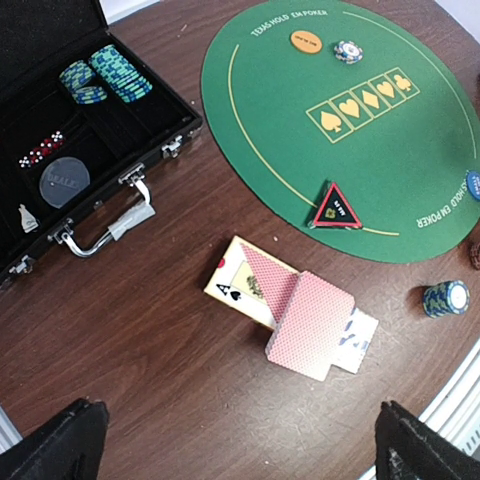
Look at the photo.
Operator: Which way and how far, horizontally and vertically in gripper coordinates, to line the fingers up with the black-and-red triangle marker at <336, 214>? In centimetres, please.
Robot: Move the gripper 11 centimetres right and 3 centimetres down.
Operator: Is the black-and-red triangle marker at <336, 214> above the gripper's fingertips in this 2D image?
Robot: Yes.
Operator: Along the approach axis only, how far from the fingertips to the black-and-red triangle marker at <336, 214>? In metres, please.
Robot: About 0.29 metres along the axis.
